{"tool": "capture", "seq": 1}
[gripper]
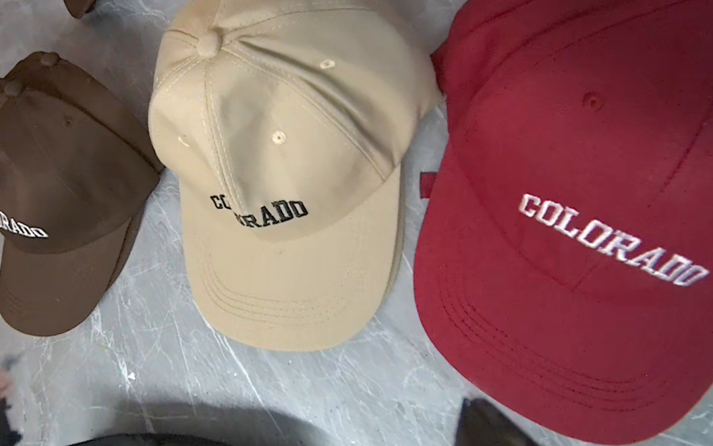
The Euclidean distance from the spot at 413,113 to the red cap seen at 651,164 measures 126 mm.
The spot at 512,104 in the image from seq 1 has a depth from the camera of 260 mm.
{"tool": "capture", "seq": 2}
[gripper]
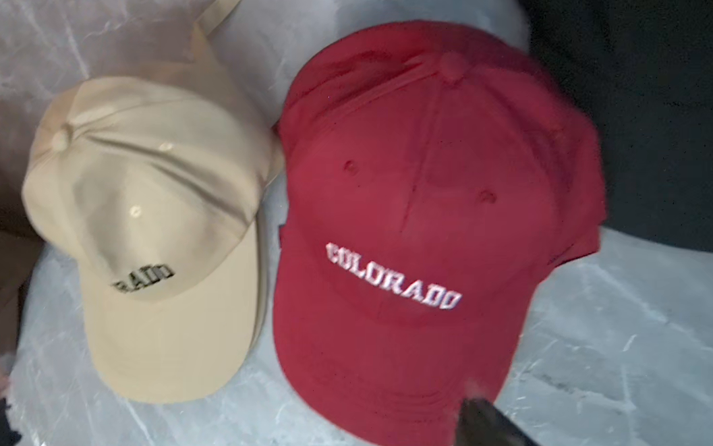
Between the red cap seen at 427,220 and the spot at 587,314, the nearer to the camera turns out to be the red cap seen at 427,220.
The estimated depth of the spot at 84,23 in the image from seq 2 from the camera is 432 mm.
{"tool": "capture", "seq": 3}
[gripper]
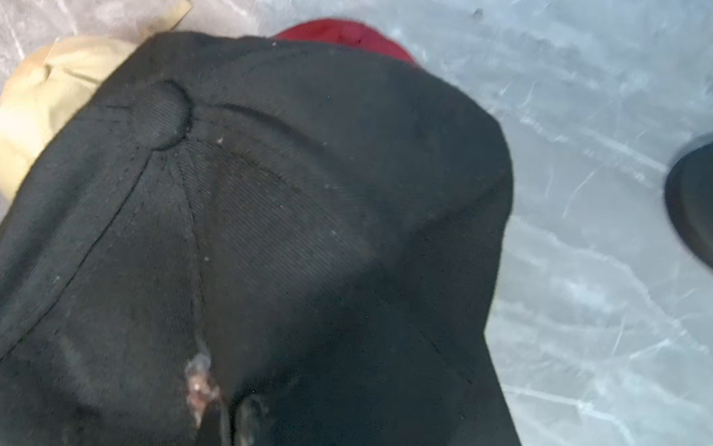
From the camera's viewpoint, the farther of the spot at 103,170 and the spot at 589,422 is the spot at 589,422.
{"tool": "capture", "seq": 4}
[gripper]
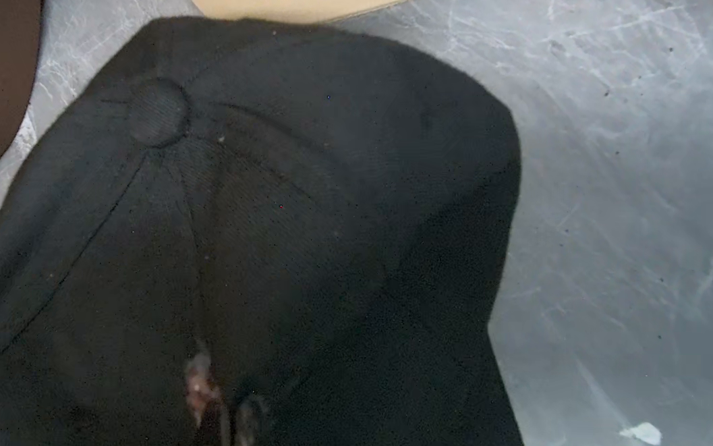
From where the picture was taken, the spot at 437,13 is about 246 mm away.
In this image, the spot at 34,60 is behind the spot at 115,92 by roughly 114 mm.
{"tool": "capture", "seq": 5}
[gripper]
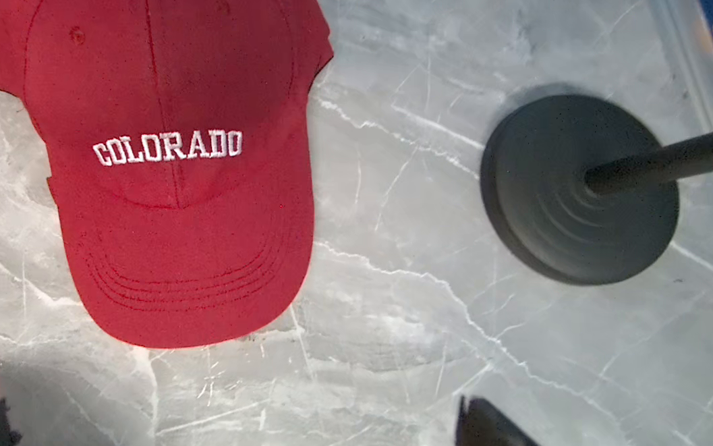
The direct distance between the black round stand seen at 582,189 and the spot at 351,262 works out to 145 mm.
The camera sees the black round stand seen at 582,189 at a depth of 324 mm.
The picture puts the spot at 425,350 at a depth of 315 mm.
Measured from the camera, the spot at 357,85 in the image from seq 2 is 283 mm away.
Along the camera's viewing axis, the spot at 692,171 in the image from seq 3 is 434 mm out.
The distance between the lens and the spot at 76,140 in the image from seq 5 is 209 mm.
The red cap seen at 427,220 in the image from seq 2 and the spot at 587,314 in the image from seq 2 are 153 mm apart.
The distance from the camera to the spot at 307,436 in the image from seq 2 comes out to 364 mm.
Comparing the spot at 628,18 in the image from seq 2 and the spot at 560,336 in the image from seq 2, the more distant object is the spot at 560,336 in the image from seq 2.
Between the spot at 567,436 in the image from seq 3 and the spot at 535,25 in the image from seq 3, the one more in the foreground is the spot at 567,436 in the image from seq 3.
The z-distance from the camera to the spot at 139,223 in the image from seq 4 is 103 mm.
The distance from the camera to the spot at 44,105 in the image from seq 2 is 429 mm.
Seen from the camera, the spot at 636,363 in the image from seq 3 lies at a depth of 403 mm.
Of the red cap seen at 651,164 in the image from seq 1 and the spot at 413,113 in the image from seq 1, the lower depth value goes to the red cap seen at 651,164 in the image from seq 1.
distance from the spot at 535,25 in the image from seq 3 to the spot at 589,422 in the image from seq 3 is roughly 327 mm
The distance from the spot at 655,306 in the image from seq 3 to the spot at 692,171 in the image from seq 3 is 105 mm.
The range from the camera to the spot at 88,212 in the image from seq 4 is 103 mm.
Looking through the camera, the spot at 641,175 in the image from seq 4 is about 240 mm away.
